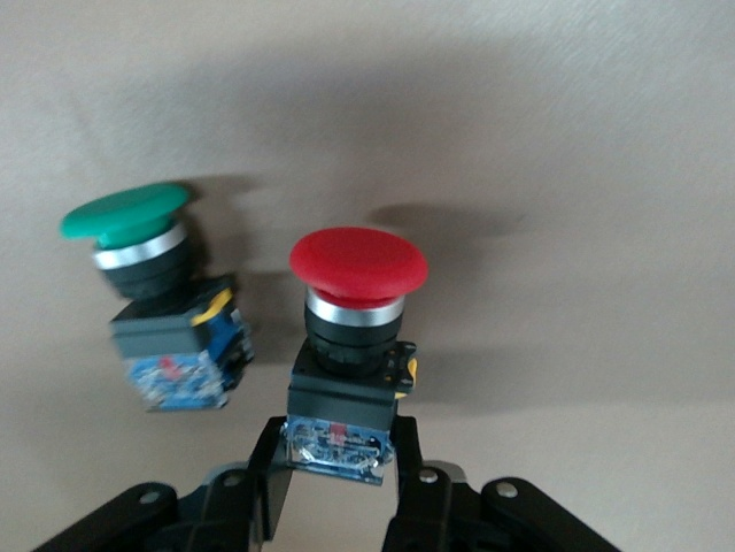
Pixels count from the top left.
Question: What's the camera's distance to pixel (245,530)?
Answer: 8.9 centimetres

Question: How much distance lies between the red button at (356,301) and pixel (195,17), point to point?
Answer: 10.1 centimetres

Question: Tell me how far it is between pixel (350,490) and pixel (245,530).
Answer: 13.7 centimetres

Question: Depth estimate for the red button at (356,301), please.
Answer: 12.3 centimetres

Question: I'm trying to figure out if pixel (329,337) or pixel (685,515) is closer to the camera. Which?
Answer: pixel (329,337)

